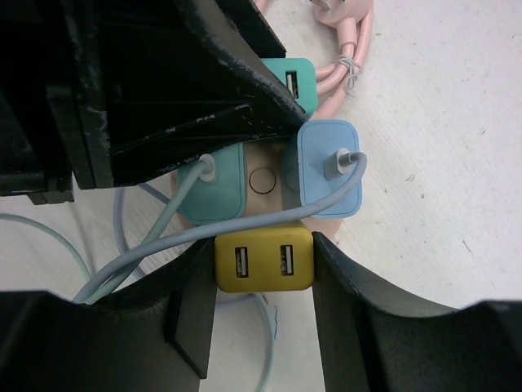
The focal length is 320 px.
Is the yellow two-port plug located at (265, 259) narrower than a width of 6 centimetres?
Yes

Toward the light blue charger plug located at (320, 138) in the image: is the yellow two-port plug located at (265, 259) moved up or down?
Up

